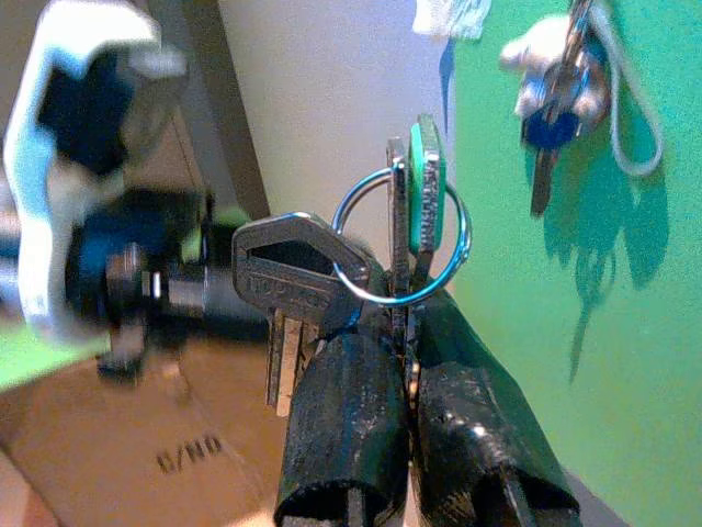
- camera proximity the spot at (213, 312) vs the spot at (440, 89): the spot at (213, 312)
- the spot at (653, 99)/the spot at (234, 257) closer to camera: the spot at (234, 257)
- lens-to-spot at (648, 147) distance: 0.16 m
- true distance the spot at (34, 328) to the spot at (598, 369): 0.25 m
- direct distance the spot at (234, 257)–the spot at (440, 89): 0.22 m
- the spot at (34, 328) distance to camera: 0.14 m
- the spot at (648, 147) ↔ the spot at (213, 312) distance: 0.17 m
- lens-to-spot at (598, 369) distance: 0.23 m
